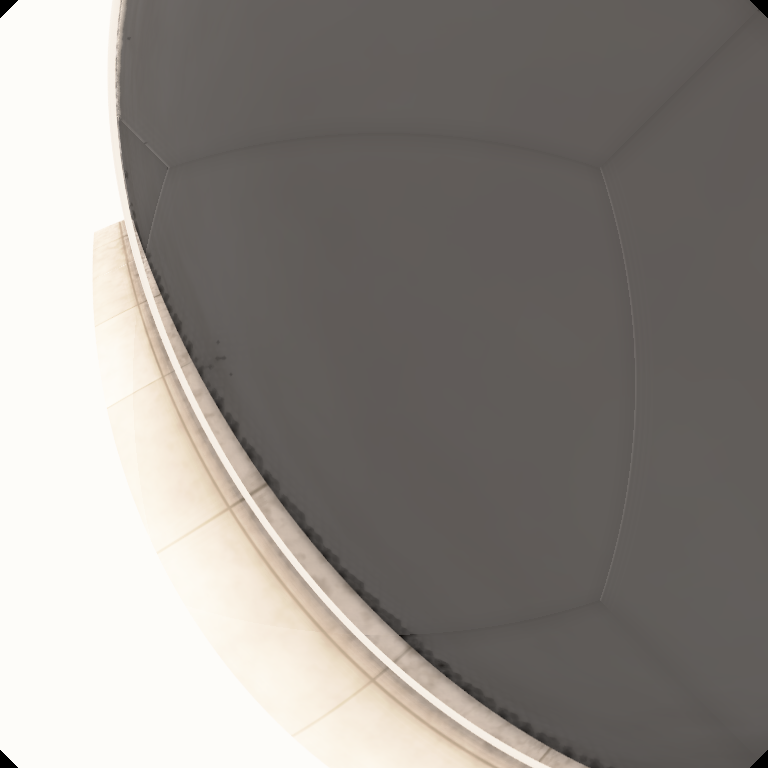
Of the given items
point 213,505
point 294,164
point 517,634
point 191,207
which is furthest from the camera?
point 213,505

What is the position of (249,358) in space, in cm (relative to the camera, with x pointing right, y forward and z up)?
(-11.0, 24.5, 2.1)

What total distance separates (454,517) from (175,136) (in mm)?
355

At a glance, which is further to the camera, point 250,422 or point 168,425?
point 168,425

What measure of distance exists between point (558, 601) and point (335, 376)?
13.5cm

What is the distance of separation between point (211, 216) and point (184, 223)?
0.119 m

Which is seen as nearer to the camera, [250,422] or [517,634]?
[517,634]

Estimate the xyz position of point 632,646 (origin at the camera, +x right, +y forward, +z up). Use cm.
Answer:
(9.8, 6.7, -10.4)

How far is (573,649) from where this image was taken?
0.097m

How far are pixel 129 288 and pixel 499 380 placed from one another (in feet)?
4.852

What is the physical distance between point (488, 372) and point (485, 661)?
11.19 inches

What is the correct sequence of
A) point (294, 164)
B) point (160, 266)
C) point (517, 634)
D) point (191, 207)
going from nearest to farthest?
point (294, 164), point (517, 634), point (191, 207), point (160, 266)

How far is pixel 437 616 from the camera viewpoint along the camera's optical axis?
21.6 centimetres

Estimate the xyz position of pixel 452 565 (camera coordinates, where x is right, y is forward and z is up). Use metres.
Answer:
(0.035, 0.144, -0.094)

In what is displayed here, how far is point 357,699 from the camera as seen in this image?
1.229 ft

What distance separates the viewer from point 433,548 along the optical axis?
15.0cm

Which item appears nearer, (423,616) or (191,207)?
(191,207)

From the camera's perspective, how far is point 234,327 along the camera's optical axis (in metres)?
0.242

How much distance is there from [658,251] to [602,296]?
14mm

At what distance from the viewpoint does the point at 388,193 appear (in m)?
0.071

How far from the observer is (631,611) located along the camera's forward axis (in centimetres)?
6.5

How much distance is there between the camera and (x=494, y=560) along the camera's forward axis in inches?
4.44

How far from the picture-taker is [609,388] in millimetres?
53
